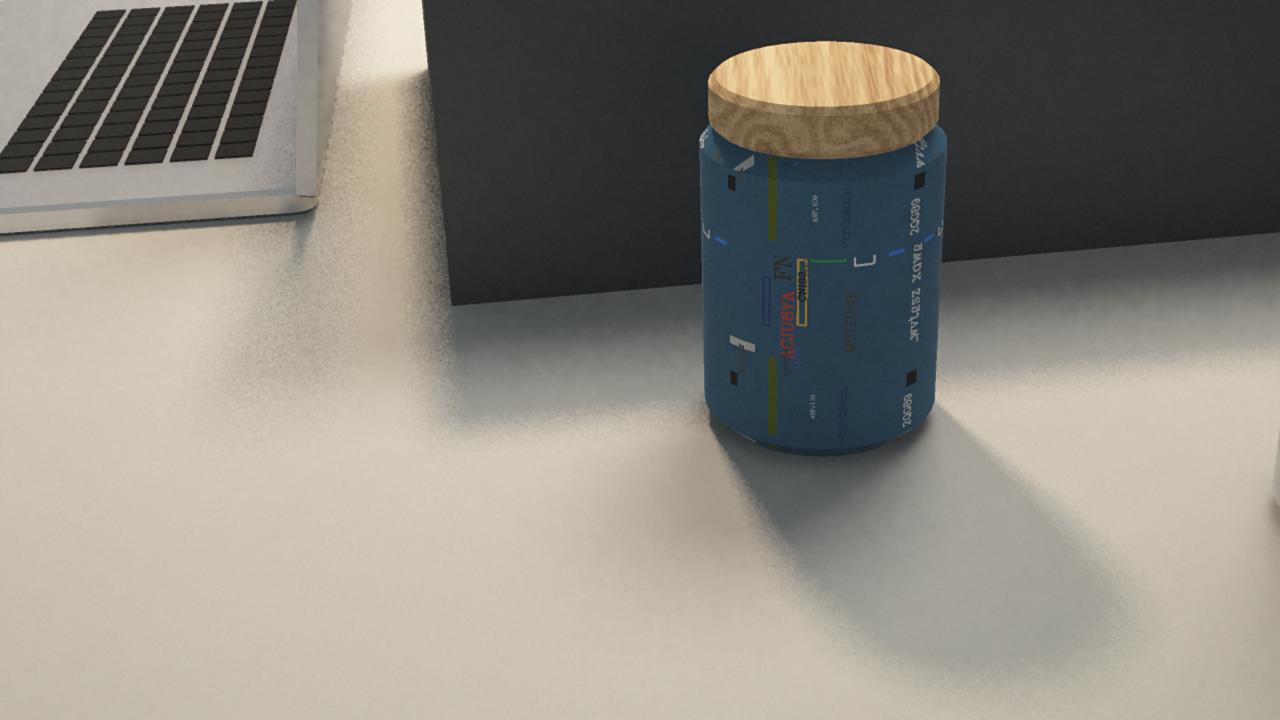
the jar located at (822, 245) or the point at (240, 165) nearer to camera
jar located at (822, 245)

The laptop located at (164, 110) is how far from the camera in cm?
79.4

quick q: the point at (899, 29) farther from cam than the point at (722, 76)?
yes

